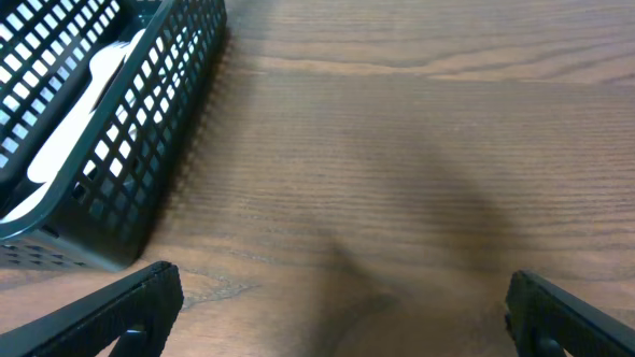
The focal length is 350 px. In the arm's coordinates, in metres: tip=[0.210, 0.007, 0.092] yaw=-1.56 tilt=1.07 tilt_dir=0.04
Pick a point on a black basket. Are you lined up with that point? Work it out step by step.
Black basket: pixel (68, 12)
Where the gripper would land if lowered straight down: (353, 354)
Offset right in the picture: about -0.227 m
Offset up in the picture: about 0.240 m
Picture right, in the arm's axes = (cos(yaw), sin(yaw)) = (cos(-1.56), sin(-1.56)) = (0.011, -1.000)
Picture up, in the arm's axes = (-sin(yaw), cos(yaw)) = (1.000, 0.011)
Move = offset right * picture right + offset up * picture up = -0.227 * (0.011, -1.000) + 0.240 * (1.000, 0.011) = (0.238, 0.230) m
Target = tip + move = (0.210, 0.007) + (0.238, 0.230) = (0.448, 0.237) m
Distance to move = sqrt(0.238^2 + 0.230^2) = 0.331 m
Lined up (within 0.02 m)? 0.331 >= 0.02, so no
